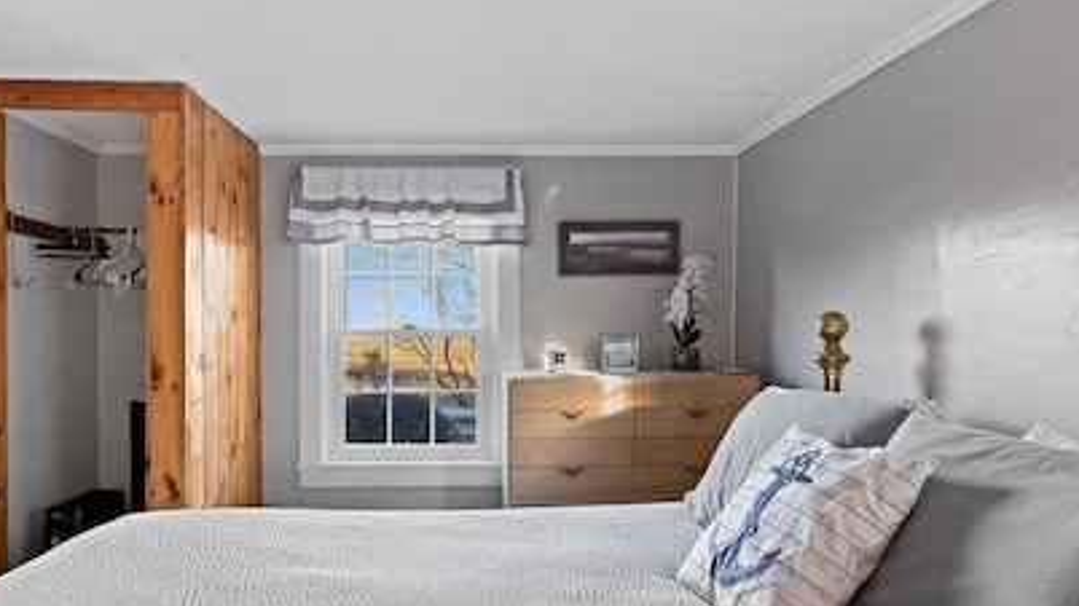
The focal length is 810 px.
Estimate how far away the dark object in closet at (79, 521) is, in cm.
376.8
